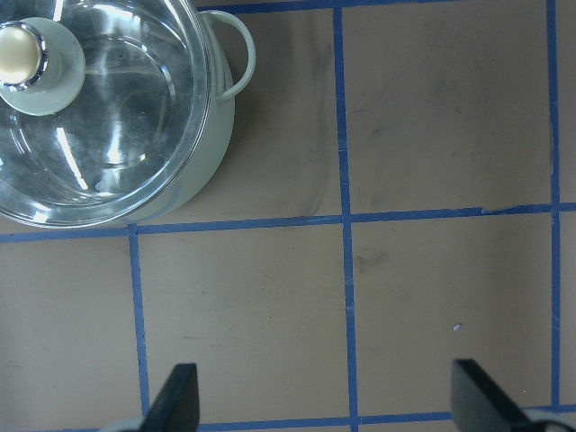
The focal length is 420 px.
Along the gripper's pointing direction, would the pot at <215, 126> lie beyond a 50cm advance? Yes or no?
No.
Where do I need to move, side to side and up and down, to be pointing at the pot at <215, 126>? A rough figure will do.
Left: 8cm, up: 12cm.
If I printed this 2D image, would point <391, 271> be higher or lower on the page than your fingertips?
Higher.
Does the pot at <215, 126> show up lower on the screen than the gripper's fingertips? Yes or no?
No.
